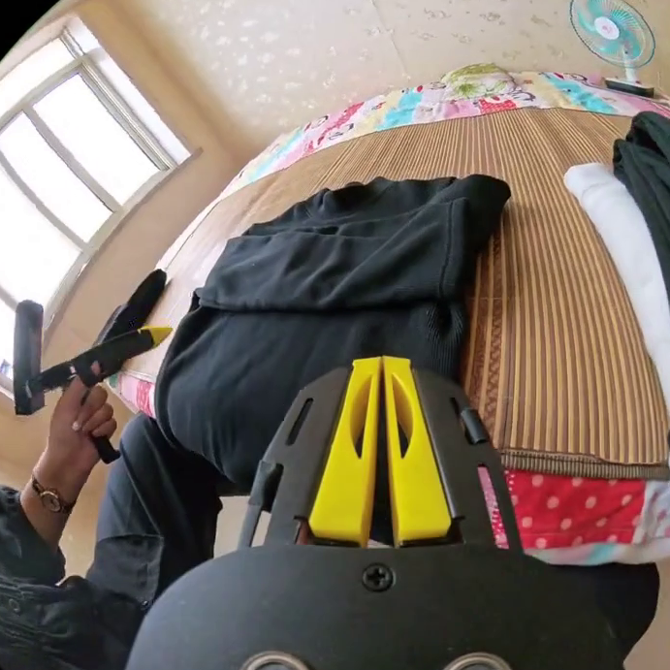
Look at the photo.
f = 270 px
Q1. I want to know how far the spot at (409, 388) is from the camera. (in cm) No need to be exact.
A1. 10 cm, roughly.

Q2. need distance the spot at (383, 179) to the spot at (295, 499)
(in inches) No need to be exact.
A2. The distance is about 19 in.

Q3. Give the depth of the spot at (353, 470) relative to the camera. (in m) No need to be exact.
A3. The spot at (353, 470) sits about 0.07 m away.

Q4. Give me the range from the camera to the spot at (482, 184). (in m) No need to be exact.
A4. The depth is 0.26 m.

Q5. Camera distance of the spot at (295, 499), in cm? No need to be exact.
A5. Looks like 6 cm.

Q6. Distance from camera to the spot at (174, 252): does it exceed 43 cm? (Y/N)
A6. Y

